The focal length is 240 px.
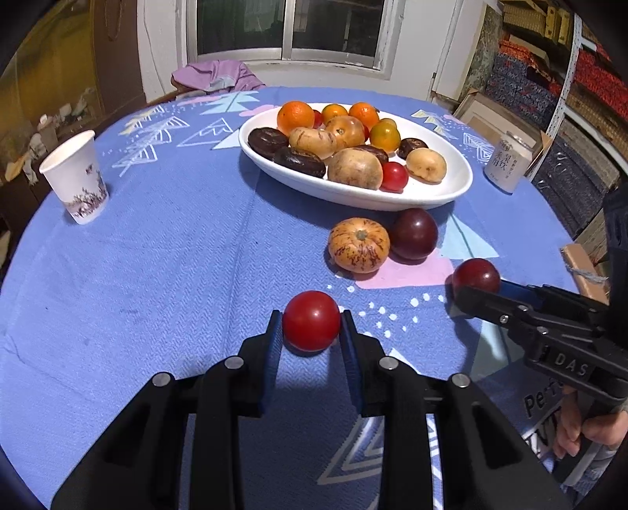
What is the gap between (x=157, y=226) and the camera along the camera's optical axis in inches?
6.97

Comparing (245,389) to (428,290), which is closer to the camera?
(245,389)

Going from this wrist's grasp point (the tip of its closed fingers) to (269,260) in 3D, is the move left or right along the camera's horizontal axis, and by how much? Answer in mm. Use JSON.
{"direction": "left", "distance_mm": 28}

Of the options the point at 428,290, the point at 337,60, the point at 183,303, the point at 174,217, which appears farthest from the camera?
the point at 337,60

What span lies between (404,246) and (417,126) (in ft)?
0.771

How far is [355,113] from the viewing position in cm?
27.7

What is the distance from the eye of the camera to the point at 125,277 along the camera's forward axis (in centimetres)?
14.4

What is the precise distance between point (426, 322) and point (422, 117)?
0.466 meters

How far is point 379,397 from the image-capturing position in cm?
6.4

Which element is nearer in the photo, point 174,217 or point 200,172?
point 174,217

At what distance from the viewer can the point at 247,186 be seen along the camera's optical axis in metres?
0.215

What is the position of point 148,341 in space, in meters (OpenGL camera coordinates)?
(-0.101, -0.052, -0.120)

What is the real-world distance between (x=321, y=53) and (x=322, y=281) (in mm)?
1439

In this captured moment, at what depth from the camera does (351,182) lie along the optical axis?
16.9 cm

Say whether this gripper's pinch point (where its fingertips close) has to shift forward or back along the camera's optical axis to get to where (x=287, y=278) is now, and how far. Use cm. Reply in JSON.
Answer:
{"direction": "forward", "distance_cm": 2.8}

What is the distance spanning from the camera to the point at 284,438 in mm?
99

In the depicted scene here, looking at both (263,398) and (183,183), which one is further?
(183,183)

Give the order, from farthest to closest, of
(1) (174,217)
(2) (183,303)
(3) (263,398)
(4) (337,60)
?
(4) (337,60), (1) (174,217), (2) (183,303), (3) (263,398)

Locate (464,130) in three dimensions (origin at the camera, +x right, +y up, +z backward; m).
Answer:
(0.360, 0.301, -0.421)

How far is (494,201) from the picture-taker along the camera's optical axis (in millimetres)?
259

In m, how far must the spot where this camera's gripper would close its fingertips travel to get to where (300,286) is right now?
0.031

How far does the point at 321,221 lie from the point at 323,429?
150 mm

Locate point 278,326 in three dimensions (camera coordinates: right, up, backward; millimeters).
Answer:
(-14, -31, -106)

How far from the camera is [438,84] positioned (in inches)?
40.53

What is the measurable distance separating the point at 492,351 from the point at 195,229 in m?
0.250

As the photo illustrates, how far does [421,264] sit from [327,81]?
131.9 cm

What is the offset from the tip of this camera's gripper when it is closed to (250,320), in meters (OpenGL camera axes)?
(-0.036, -0.002, -0.008)
